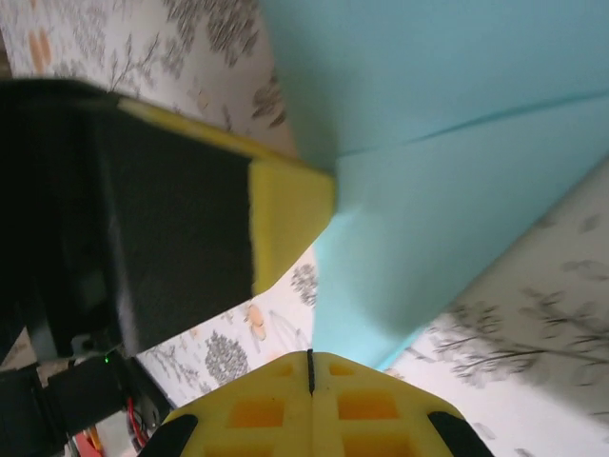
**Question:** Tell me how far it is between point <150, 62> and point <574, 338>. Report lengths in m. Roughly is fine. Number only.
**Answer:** 0.20

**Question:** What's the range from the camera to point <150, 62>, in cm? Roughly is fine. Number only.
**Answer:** 19

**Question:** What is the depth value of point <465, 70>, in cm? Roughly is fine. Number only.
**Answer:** 8

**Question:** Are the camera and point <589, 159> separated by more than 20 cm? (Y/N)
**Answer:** N

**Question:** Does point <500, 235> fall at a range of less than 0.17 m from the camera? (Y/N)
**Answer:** Y

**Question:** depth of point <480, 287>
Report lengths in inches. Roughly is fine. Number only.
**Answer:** 4

